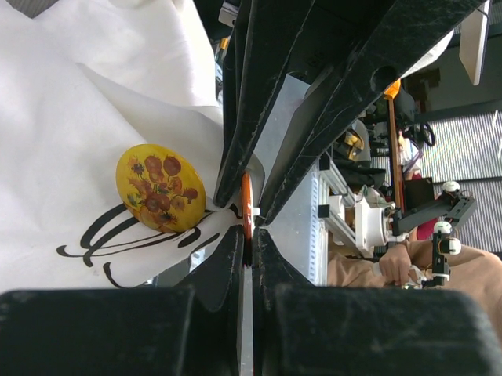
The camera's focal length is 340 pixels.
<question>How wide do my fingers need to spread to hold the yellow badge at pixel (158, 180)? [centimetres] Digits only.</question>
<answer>4.2</answer>
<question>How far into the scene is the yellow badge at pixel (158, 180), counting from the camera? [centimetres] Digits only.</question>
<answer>14.3</answer>
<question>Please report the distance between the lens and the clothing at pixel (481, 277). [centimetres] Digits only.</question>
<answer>96.1</answer>
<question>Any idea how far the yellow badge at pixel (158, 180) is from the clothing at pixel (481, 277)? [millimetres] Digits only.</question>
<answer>1106</answer>
